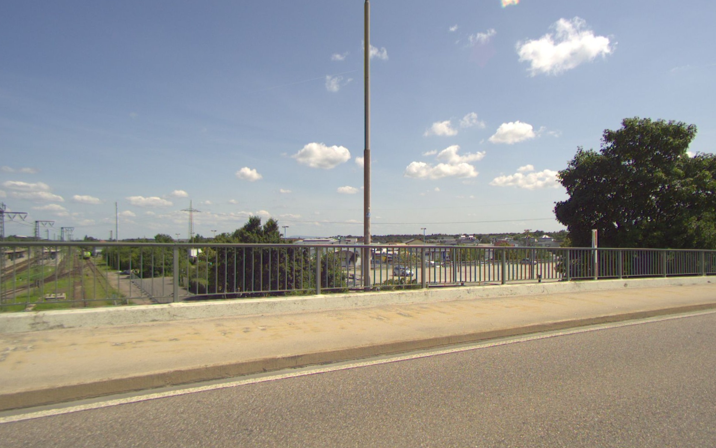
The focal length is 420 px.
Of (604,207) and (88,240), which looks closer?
(88,240)

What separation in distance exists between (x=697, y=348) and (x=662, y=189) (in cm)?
1937

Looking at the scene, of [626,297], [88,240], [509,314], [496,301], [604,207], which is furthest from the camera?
[604,207]

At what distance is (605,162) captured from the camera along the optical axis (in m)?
23.0

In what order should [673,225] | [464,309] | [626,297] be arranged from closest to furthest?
[464,309] < [626,297] < [673,225]

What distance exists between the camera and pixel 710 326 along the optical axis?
7435 millimetres

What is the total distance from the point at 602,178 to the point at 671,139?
4.38 metres

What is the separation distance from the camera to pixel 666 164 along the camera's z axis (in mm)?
21418

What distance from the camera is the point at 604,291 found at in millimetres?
10610

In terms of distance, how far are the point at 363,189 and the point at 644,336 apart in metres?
5.42

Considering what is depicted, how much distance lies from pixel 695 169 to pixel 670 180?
1.08m

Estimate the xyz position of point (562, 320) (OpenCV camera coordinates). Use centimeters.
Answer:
(353, 160, 725)

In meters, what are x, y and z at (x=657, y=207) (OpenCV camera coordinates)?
(16.50, -0.87, 23.44)

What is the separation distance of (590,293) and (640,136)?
1738 cm

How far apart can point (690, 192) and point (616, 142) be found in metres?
4.35

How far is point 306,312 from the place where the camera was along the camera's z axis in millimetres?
7022

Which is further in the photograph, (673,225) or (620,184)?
(620,184)

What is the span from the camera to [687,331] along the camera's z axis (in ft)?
22.8

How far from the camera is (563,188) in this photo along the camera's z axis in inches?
1089

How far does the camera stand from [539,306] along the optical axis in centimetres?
814

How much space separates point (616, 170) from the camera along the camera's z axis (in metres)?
22.6

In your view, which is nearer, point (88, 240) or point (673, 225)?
point (88, 240)

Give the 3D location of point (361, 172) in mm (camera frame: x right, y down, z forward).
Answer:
(68, -1017, 8792)
